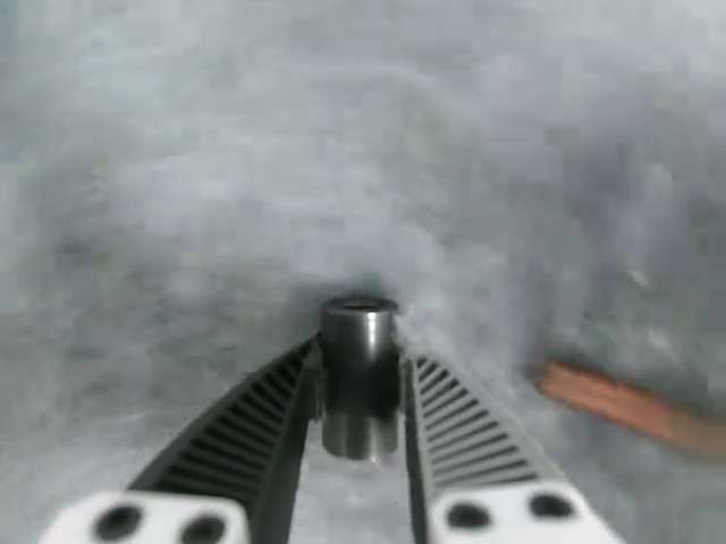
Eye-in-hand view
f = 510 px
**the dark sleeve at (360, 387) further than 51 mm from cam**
yep

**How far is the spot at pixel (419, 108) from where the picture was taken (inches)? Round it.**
4 in

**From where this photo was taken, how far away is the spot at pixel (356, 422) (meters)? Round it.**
0.12 m

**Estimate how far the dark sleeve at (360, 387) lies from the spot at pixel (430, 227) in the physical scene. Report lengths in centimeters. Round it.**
4 cm

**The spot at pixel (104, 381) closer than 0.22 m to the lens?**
yep

